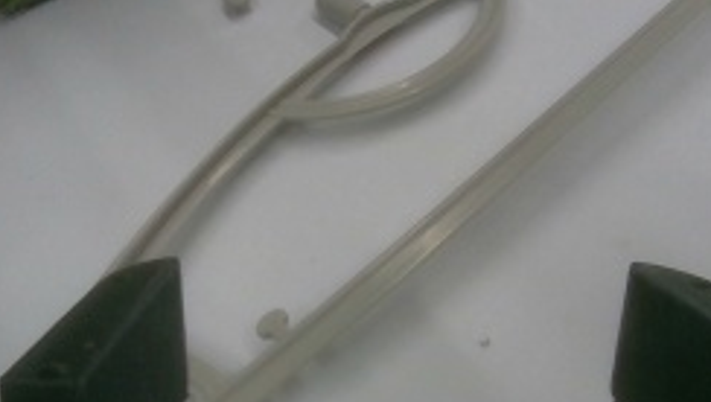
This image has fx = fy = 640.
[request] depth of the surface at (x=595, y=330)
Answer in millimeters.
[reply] ~188 mm
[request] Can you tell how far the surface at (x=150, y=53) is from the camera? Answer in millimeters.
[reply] ~288 mm
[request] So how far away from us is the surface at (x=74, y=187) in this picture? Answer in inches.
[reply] ~9.7 in
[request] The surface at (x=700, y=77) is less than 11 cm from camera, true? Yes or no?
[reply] no
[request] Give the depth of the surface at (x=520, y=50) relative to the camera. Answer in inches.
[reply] ~10.3 in
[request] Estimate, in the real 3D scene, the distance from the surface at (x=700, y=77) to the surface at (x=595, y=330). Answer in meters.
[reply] ~0.116 m
